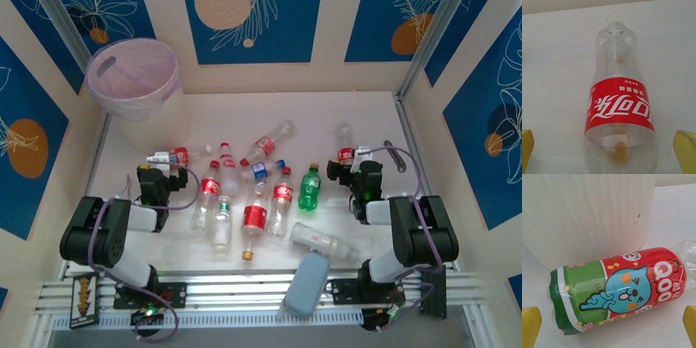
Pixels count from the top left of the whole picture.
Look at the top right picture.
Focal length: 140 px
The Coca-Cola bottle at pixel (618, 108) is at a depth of 11.3 cm.
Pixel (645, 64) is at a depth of 22.7 cm.
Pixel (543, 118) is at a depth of 17.7 cm.
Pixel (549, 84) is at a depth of 21.3 cm.
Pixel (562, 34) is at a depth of 29.9 cm.
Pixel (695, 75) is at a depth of 20.6 cm.
